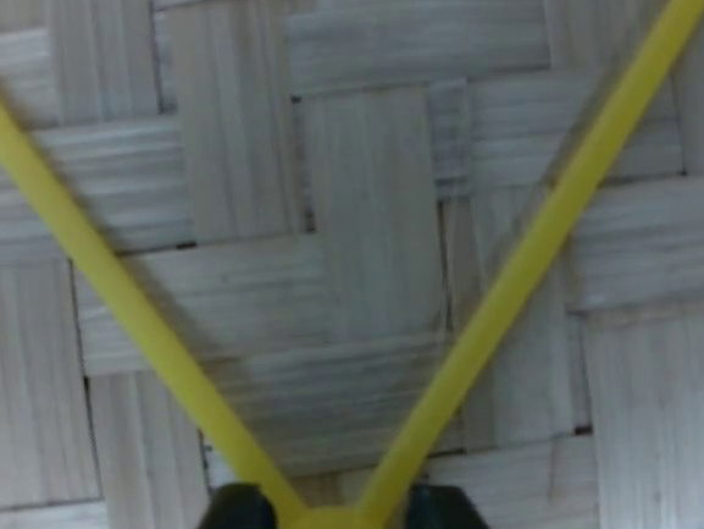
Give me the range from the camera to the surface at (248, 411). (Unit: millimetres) That's 120 millimetres.
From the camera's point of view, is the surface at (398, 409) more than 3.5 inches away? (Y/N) Y
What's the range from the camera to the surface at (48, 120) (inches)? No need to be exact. About 5 inches from the camera.
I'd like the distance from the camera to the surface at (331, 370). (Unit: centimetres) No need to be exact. It's roughly 12 centimetres from the lens.
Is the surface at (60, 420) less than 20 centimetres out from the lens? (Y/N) Y
